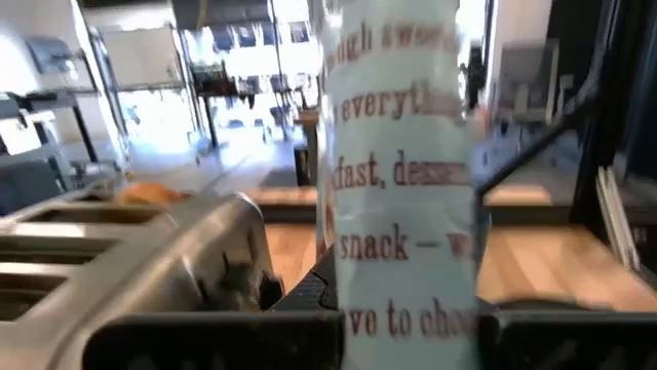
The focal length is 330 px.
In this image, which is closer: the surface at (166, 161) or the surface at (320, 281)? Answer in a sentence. The surface at (320, 281) is in front.
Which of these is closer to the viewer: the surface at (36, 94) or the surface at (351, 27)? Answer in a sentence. The surface at (351, 27) is closest.
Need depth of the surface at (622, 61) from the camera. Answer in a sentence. I'd estimate 0.5 m.
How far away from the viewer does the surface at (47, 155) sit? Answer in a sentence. The camera is 2.9 m from the surface at (47, 155).
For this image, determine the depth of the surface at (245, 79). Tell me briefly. About 4.1 m.
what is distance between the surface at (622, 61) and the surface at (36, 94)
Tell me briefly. approx 4.3 m
